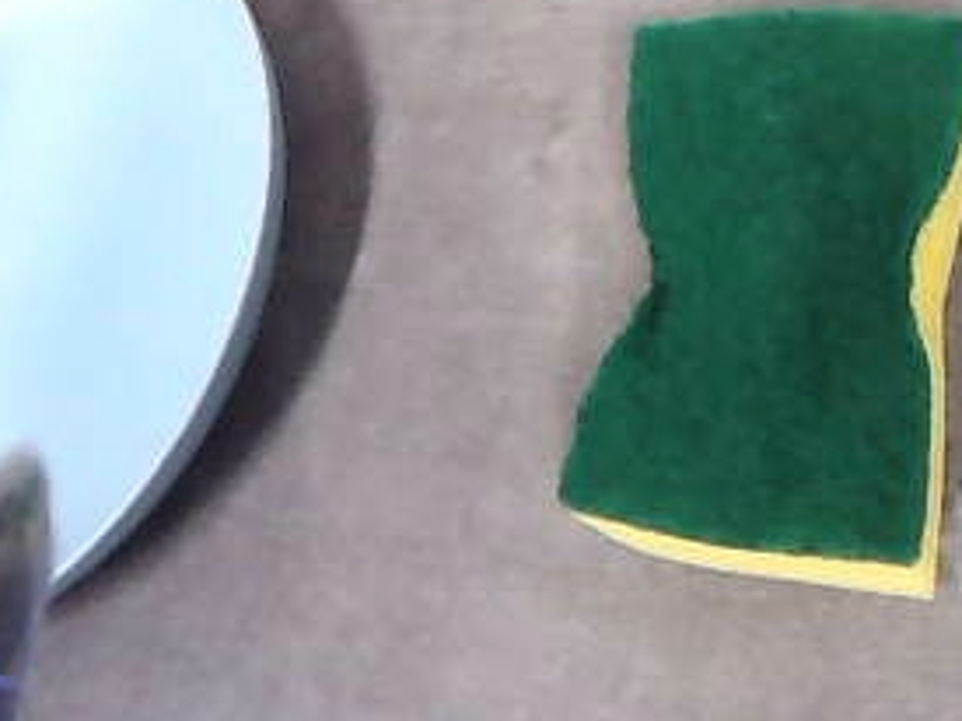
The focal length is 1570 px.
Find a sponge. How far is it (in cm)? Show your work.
Position in the image: (760, 418)
Endpoints: (745, 573), (792, 12)
Size in pixels = √((792 - 745)² + (573 - 12)²) = 563 px
Actual size ≈ 10.2 cm
Distance = focal length × actual size / size in pixels = 1570 × 10.2 / 563 = 28.4 cm
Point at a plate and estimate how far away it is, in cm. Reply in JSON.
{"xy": [15, 138], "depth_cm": 41.8}
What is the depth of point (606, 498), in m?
0.284
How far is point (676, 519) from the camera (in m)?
0.276
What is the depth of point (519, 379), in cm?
33.5
